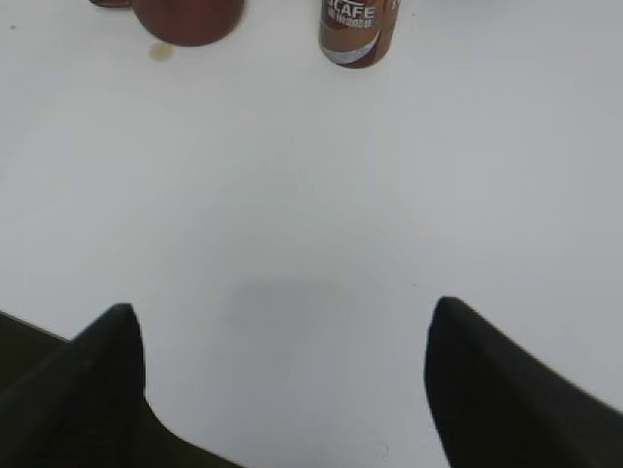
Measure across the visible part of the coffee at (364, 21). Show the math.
True size: about 5.6 cm
Endpoints: (319, 18), (395, 24)
Apparent size = sqrt((395 - 319)^2 + (24 - 18)^2) = 76 px
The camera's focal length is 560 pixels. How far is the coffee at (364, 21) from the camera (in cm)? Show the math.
Depth = focal length * true size / apparent size = 560 * 5.6 / 76 = 41.3 cm
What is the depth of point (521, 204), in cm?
38.1
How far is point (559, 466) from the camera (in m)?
0.069
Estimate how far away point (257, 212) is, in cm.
37.7
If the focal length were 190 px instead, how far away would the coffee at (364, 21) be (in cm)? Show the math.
Depth = focal length * true size / apparent size = 190 * 5.6 / 76 = 14.0 cm
